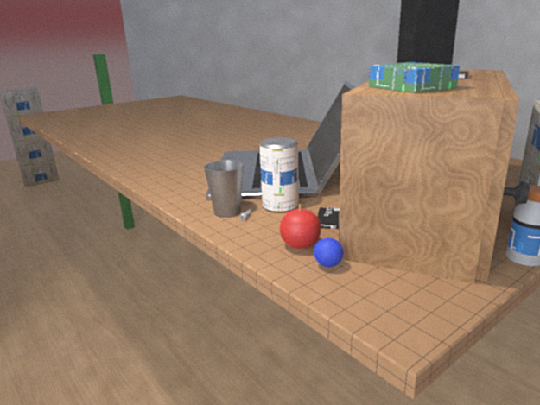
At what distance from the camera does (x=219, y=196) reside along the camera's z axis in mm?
720

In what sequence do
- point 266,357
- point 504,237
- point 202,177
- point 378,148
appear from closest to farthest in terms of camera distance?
point 378,148, point 504,237, point 202,177, point 266,357

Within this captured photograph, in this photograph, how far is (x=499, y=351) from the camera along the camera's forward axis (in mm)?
1502

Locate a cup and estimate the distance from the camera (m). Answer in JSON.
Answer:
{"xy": [225, 186], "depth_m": 0.710}

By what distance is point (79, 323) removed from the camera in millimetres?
1758

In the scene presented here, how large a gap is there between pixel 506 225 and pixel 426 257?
0.734 ft

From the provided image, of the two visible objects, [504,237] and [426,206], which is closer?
[426,206]

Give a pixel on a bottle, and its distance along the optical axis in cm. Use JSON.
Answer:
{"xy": [531, 228], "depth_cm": 53.7}

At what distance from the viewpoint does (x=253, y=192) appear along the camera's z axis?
0.818 meters

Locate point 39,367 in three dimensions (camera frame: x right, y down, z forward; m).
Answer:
(-0.825, 0.590, 1.532)

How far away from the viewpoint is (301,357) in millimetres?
1518

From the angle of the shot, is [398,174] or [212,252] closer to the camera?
[398,174]

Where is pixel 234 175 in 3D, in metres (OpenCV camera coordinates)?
(-0.059, -0.045, 0.707)

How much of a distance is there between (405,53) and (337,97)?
1697mm

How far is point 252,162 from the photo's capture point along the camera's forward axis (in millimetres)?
1003

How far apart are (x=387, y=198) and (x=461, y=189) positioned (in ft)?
0.284

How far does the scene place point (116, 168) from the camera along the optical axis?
103.9 centimetres

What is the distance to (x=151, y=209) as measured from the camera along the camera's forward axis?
82.8cm

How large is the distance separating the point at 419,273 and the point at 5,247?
254.0 centimetres
